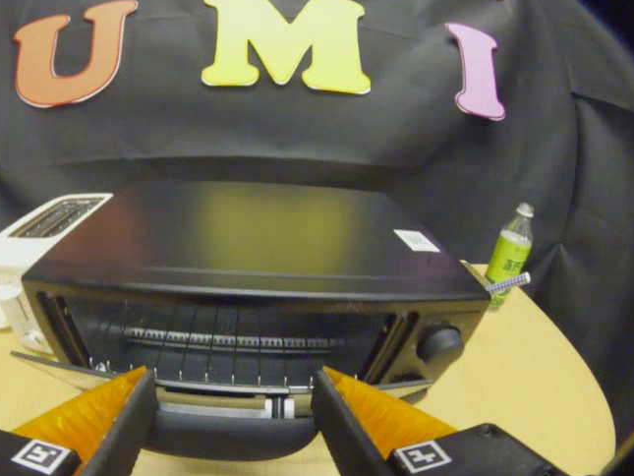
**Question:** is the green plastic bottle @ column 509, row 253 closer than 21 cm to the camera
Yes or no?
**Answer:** No

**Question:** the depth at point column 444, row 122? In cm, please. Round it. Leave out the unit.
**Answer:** 65

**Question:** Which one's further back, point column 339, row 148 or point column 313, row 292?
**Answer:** point column 339, row 148

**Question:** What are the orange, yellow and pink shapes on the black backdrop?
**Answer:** Letters spelling UMI

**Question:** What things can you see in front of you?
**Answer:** A black toaster oven, a white toaster, a bottle with a green label and colourful letters on a black backdrop, with a light wooden table underneath.

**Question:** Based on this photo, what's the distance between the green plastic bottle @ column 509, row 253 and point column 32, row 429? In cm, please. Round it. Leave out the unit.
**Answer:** 56

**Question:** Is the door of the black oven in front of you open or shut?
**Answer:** Open

